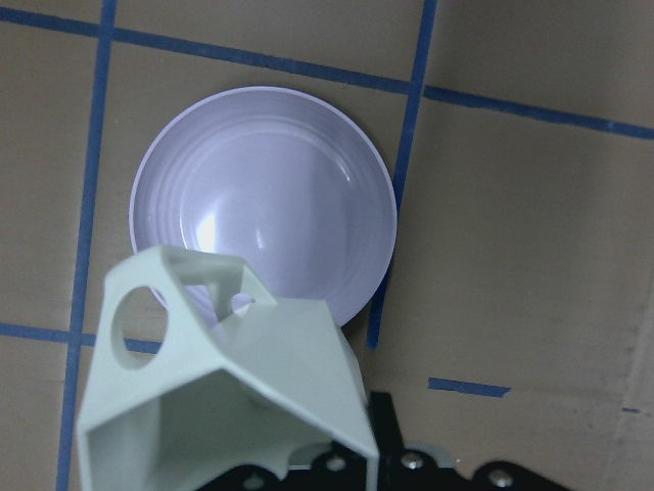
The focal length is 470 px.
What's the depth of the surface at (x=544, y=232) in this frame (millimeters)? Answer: 390 mm
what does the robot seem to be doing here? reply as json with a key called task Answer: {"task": "reaching toward a round dish on a surface marked with blue lines"}
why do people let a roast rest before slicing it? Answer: resting helps the meat hold on to its juices when you cut it.
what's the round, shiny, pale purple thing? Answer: a shallow dish or plate
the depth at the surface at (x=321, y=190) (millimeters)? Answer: 367 mm
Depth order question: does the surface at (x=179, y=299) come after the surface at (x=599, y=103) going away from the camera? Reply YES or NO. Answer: NO
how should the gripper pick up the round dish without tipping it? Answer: grip the rim gently, keep level
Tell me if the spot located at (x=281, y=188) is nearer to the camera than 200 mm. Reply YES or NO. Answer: NO
